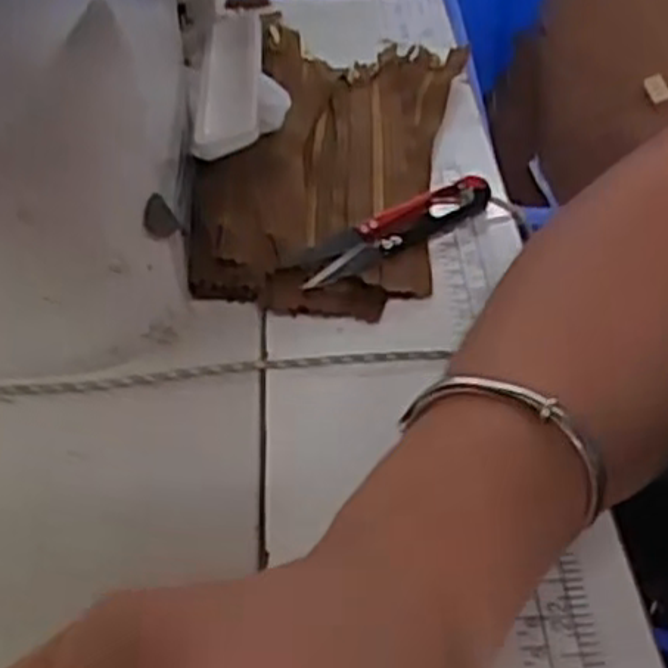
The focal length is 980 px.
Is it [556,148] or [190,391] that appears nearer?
[190,391]

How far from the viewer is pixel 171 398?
0.357 m

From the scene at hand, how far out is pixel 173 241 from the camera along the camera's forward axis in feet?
1.158

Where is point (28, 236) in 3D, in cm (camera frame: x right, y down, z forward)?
(-9.9, -3.1, 32.6)

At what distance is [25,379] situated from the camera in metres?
0.362

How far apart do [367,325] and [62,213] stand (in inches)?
4.82

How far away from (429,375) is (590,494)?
0.349 feet

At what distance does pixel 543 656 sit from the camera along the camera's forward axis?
10.66 inches

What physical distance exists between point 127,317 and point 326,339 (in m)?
0.074

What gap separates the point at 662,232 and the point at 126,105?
17.5 cm

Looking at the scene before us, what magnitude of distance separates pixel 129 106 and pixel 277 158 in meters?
0.128

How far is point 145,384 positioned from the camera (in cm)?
36.1

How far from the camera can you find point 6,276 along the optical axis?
13.29 inches

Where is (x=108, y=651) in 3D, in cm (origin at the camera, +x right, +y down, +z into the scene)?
(-4.4, 6.2, 19.2)

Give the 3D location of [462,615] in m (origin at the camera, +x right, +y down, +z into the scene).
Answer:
(0.030, 0.065, 0.223)

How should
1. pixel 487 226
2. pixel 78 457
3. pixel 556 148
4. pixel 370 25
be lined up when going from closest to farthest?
pixel 78 457 → pixel 487 226 → pixel 370 25 → pixel 556 148

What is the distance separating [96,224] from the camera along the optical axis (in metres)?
0.328

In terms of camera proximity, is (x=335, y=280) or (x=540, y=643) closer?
(x=540, y=643)

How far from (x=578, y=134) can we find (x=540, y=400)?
0.530 m

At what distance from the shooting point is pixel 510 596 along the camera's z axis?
0.240 meters

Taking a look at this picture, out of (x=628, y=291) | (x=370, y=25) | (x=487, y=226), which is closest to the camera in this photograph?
(x=628, y=291)

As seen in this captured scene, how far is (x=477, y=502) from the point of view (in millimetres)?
245
